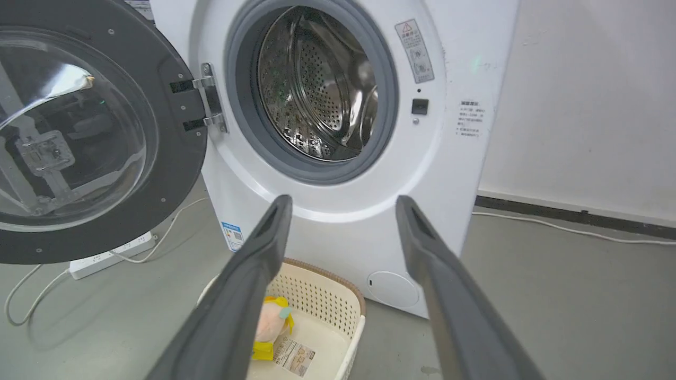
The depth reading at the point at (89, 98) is 38.3 centimeters.
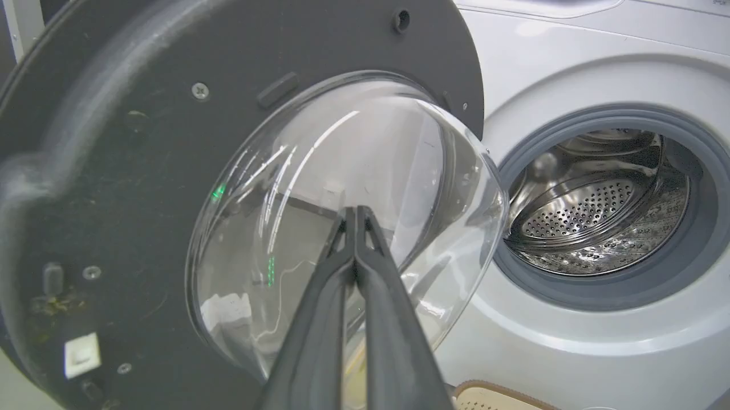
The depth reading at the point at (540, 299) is 48.8 centimeters.
